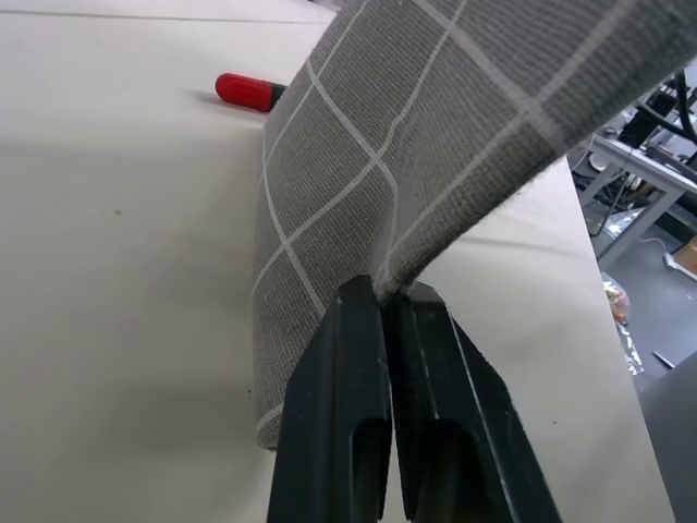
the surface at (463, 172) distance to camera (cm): 7
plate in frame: No.
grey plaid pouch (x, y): (359, 185)
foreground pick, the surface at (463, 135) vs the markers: surface at (463, 135)
